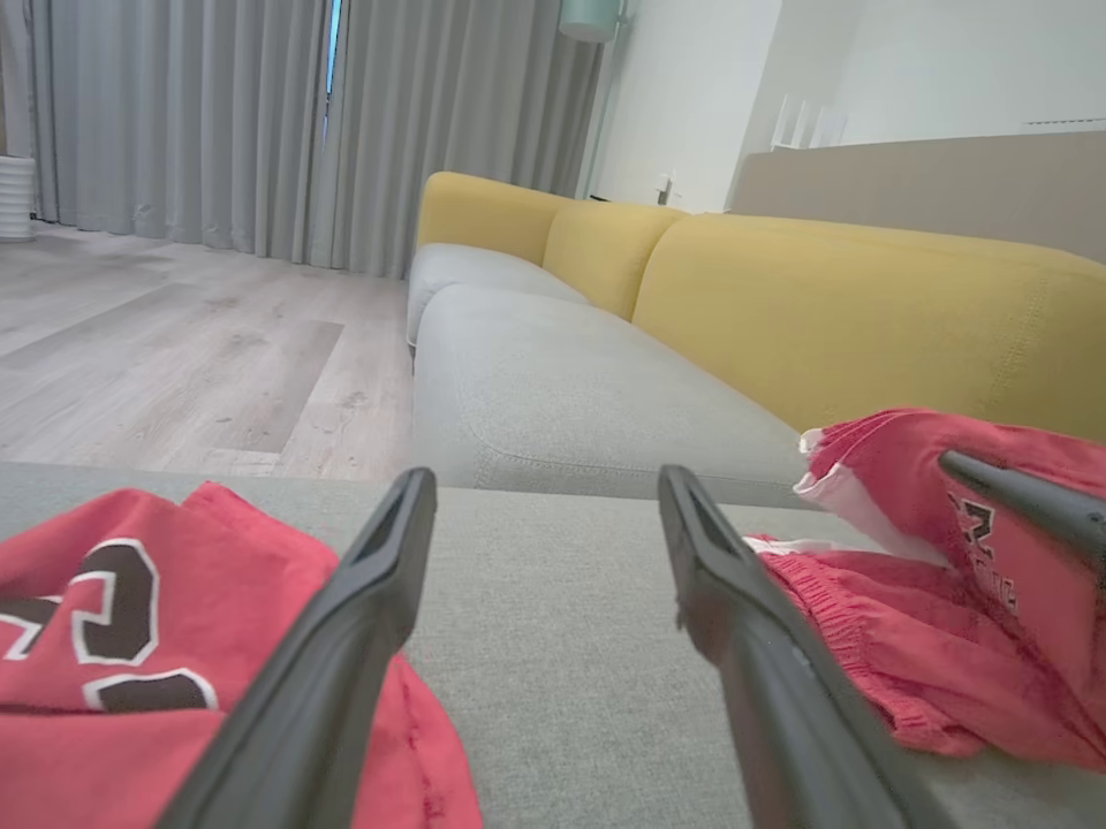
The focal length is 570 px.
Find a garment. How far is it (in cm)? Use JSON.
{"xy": [970, 623], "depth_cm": 27.1}
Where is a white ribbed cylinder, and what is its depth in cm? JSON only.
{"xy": [2, 226], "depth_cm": 231.3}
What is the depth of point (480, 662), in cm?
25.3
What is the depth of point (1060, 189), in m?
0.877
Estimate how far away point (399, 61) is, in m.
3.049
